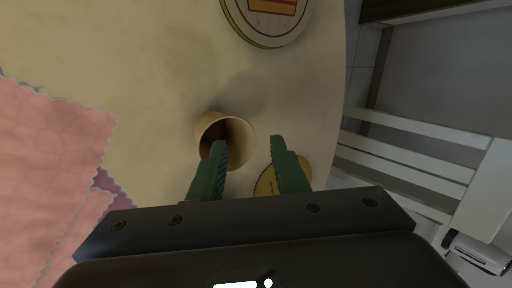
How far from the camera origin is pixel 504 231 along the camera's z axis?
3.431 feet

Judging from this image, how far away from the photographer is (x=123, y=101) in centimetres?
24.5

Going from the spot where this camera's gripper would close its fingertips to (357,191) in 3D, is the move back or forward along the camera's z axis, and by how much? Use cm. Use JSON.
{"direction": "back", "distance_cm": 8.9}

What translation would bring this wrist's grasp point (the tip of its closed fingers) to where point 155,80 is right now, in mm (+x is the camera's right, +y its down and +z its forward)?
(-128, -88, 89)

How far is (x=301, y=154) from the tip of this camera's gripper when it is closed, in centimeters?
28.3

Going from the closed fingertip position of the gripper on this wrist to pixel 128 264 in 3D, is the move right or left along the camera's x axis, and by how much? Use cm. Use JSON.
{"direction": "left", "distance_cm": 3.1}

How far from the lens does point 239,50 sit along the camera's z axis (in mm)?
288

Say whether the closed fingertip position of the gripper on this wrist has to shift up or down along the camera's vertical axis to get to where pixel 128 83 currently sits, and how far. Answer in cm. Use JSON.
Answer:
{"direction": "up", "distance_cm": 8.0}

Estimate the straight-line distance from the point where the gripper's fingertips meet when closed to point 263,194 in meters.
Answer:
0.27

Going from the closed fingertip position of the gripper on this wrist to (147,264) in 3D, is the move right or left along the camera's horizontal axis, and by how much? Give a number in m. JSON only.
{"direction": "left", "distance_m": 0.025}

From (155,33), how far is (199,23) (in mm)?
57

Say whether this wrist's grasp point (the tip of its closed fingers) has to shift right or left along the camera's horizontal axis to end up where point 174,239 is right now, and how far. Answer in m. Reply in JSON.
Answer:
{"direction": "left", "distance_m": 0.020}

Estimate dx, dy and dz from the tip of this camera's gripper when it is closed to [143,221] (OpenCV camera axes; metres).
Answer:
(-0.035, 0.026, -0.094)

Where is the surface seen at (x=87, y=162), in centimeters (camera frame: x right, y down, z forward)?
(-21.7, 2.4, 24.4)

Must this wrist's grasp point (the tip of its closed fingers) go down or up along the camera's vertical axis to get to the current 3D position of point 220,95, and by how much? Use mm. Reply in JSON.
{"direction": "up", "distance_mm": 79}

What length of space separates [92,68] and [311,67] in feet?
1.08

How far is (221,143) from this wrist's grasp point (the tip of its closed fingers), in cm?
2.4

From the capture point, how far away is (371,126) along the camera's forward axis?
1624 millimetres

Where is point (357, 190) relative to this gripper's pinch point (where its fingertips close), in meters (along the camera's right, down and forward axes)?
(0.046, 0.015, -0.089)

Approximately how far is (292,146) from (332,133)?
11.5 cm
